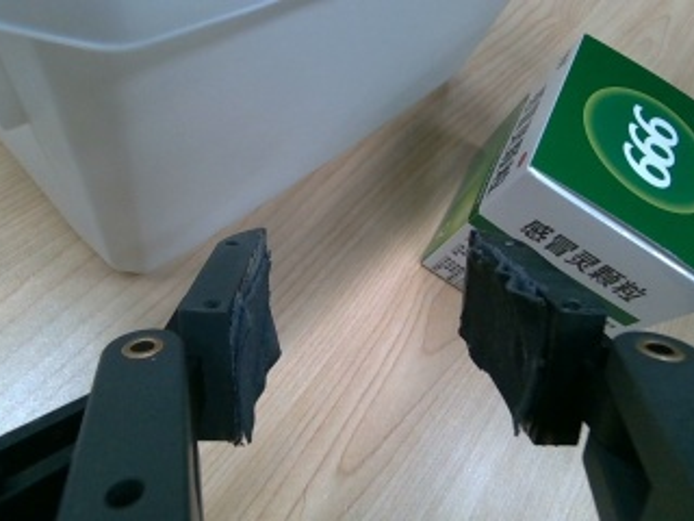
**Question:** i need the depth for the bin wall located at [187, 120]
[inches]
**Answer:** 4.6 inches

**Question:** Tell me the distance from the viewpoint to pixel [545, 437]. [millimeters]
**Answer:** 81 millimeters

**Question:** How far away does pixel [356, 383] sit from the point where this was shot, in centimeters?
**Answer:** 17.9 centimeters

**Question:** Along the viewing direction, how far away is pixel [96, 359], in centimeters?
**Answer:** 15.4 centimeters

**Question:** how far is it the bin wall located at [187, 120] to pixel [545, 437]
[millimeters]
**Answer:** 104 millimeters

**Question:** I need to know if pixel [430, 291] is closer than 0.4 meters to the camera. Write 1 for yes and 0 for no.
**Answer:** 1

